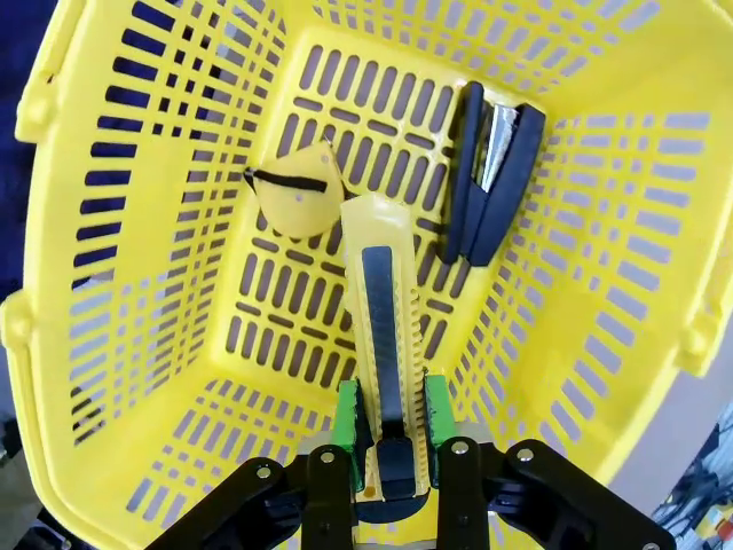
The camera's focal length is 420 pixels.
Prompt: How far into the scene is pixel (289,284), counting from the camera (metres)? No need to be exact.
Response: 0.31

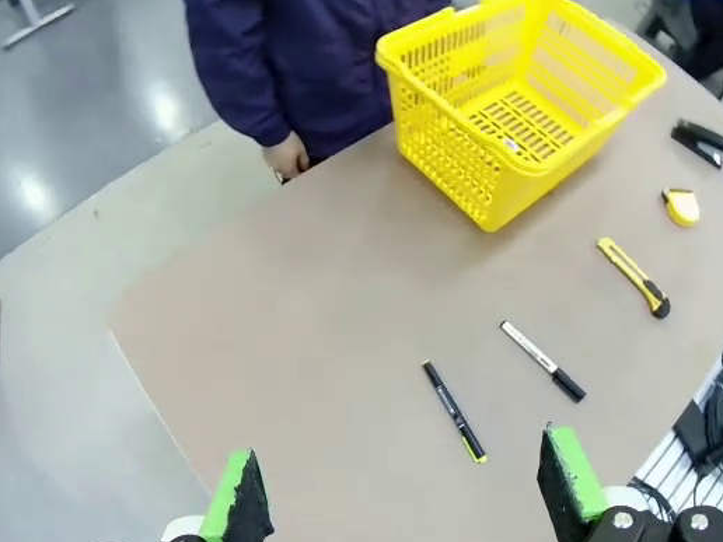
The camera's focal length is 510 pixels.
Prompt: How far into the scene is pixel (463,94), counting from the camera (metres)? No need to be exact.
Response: 0.74

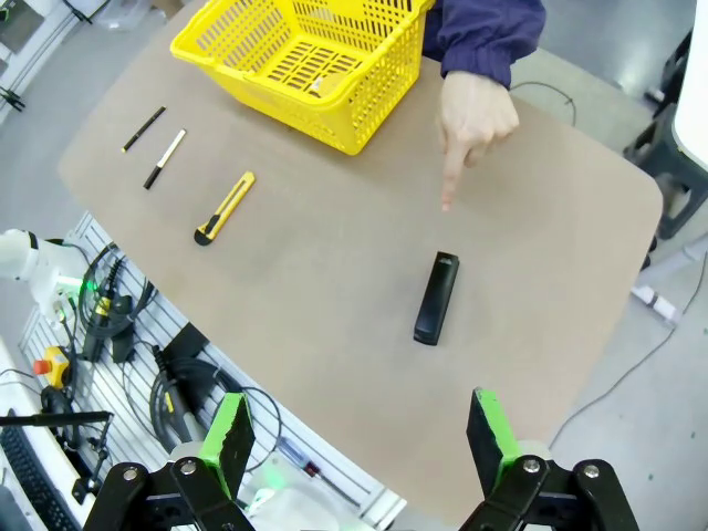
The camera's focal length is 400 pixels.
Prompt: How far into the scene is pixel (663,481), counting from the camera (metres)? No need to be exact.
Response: 1.09

